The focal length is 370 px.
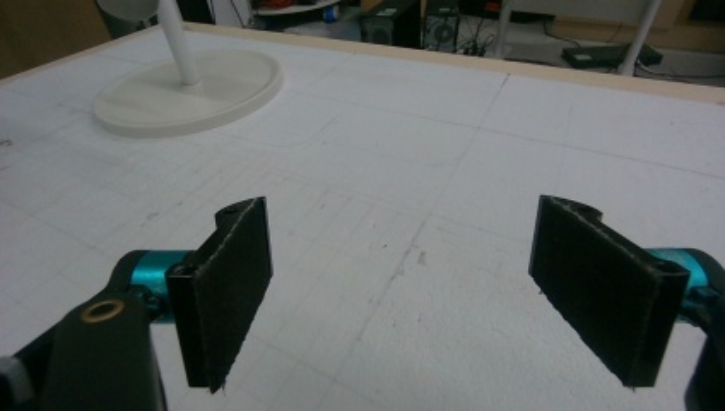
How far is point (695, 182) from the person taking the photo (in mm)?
267

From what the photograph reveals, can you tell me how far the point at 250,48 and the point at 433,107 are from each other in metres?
0.316

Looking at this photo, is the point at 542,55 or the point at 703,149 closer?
the point at 703,149

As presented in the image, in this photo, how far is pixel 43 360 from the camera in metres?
0.061

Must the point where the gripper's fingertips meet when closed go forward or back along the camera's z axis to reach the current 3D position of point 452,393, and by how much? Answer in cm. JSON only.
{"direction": "forward", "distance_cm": 5.8}

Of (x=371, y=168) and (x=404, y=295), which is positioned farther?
(x=371, y=168)

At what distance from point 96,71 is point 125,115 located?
0.207 m

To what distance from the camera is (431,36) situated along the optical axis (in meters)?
1.708

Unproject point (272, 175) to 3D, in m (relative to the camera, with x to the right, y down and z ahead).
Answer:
(-0.073, -0.024, 0.303)

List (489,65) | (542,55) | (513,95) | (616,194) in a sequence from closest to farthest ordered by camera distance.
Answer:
(616,194)
(513,95)
(489,65)
(542,55)

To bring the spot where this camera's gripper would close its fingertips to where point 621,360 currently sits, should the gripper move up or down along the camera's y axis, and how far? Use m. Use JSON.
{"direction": "down", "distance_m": 0.023}

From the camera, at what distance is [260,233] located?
9.8cm

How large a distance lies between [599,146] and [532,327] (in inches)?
7.65

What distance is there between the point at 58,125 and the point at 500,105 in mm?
463

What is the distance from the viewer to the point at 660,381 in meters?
0.168

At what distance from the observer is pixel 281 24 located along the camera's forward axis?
2.786 m

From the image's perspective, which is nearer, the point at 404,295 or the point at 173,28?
the point at 404,295

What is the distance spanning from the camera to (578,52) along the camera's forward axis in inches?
79.07

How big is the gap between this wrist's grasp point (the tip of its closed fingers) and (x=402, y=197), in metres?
0.162

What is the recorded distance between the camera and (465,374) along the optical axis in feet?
0.577

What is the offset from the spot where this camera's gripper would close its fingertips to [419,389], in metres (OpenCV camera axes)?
(0.018, 0.079, 0.060)

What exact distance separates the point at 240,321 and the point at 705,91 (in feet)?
1.610

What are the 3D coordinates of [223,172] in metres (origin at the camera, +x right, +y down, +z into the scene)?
(-0.117, -0.027, 0.311)

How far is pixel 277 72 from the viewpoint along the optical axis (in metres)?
0.433

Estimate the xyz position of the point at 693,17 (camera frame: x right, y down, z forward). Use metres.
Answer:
(1.720, -0.970, 1.925)

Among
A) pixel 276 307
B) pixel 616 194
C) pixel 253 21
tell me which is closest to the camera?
pixel 276 307

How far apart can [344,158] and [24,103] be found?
0.421m
